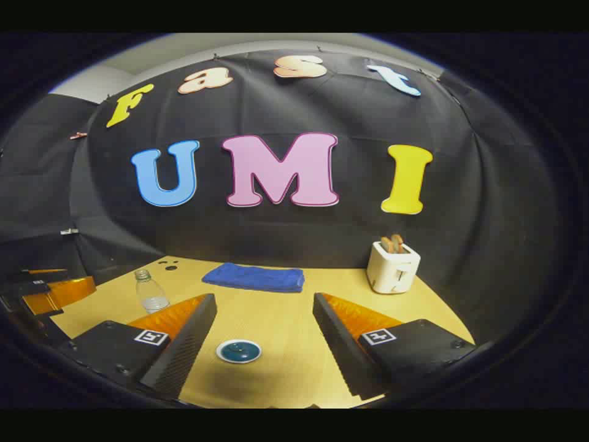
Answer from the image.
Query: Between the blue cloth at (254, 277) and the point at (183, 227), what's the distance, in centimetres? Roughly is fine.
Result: approximately 36 centimeters
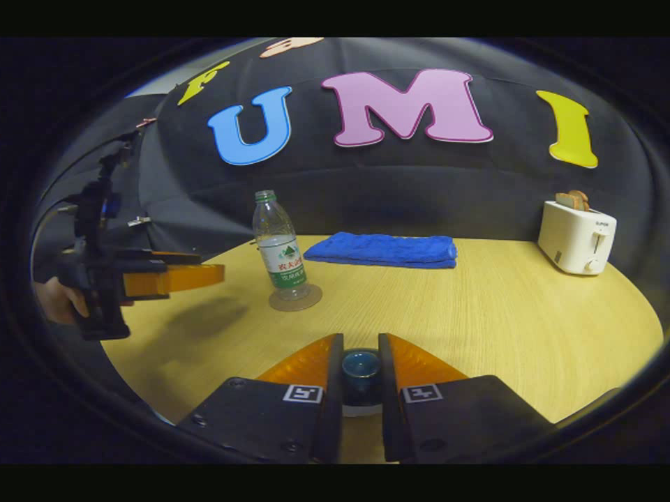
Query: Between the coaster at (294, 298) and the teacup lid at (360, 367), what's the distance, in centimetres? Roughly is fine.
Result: approximately 29 centimeters
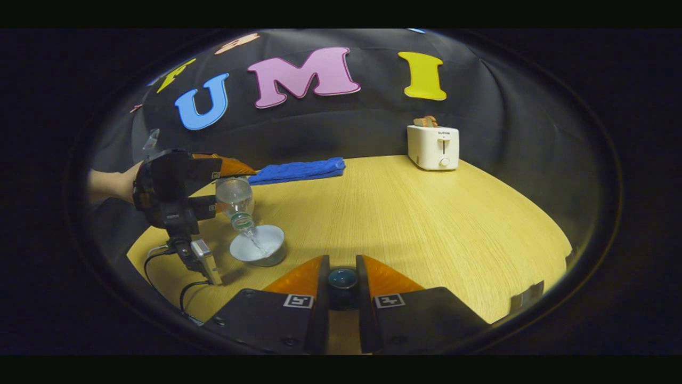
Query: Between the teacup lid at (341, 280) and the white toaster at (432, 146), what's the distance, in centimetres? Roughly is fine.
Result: approximately 51 centimeters
